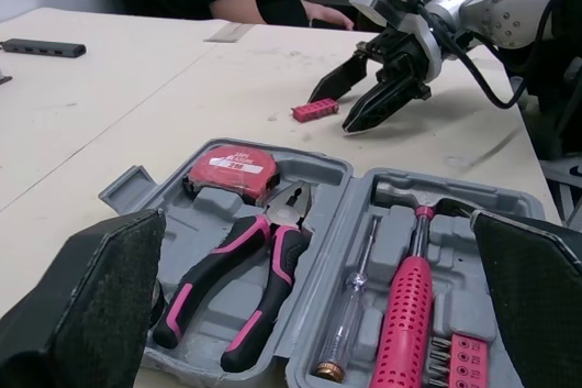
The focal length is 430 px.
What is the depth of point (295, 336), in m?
0.200
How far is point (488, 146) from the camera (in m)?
0.390
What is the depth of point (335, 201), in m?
0.281
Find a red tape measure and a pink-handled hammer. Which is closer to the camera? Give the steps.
Red tape measure: at (233, 164), depth ≈ 31.0 cm
Pink-handled hammer: at (405, 320), depth ≈ 20.8 cm
Comparison: 20.8 < 31.0
Closer to the camera: pink-handled hammer
